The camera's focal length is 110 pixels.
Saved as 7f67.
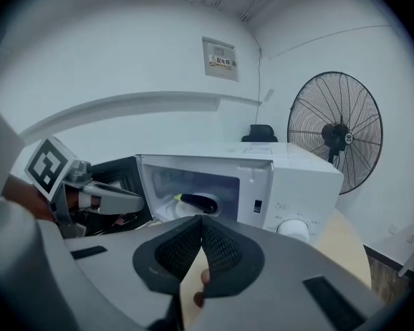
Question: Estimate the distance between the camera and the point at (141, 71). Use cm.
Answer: 65.9 cm

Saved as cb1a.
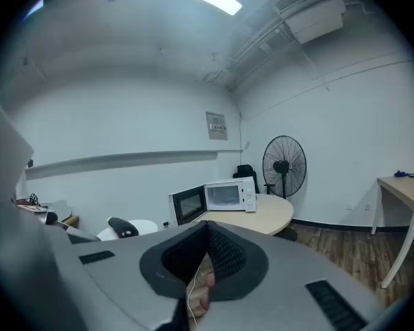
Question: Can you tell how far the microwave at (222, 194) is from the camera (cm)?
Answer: 97.0 cm

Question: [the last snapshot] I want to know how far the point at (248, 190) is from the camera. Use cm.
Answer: 72.5 cm

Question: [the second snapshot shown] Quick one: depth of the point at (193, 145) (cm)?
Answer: 162.1 cm

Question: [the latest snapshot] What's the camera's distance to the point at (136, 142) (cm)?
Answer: 121.6 cm

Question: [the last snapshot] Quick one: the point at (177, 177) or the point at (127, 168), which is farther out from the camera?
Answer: the point at (177, 177)

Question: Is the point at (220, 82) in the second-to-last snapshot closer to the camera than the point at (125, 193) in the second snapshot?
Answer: yes

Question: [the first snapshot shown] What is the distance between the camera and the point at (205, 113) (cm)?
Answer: 111.9 cm

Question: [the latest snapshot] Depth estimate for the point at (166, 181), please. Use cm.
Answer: 149.1 cm

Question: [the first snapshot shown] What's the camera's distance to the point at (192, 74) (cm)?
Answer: 84.5 cm

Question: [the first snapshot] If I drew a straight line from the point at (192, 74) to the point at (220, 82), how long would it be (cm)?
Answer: 32.0 cm

